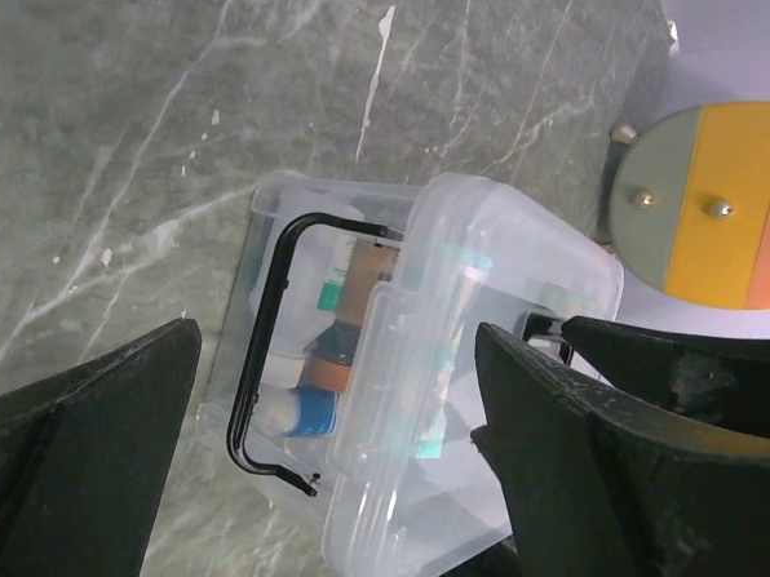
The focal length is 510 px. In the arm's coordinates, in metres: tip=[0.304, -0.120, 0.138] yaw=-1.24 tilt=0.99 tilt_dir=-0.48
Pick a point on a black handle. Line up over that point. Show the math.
Black handle: at (286, 244)
Going straight down, the gripper lands at: (155, 264)
Gap right in the picture ≈ 0.020 m
Gap up in the picture ≈ 0.016 m
Picture right, in the arm's axes = (cos(yaw), sin(yaw)) = (cos(-1.24), sin(-1.24)) = (0.325, -0.946)
Picture up, in the arm's axes = (-sin(yaw), cos(yaw)) = (0.946, 0.325)
Move = gap right × picture right + gap up × picture up = 0.020 × (0.325, -0.946) + 0.016 × (0.946, 0.325) = (0.022, -0.014) m
Target = tip + move = (0.304, -0.120) + (0.022, -0.014) = (0.326, -0.134) m
Distance to move = √(0.022² + (-0.014)²) = 0.026 m
Lined up already (within 0.02 m)? 0.026 ≥ 0.02, so no
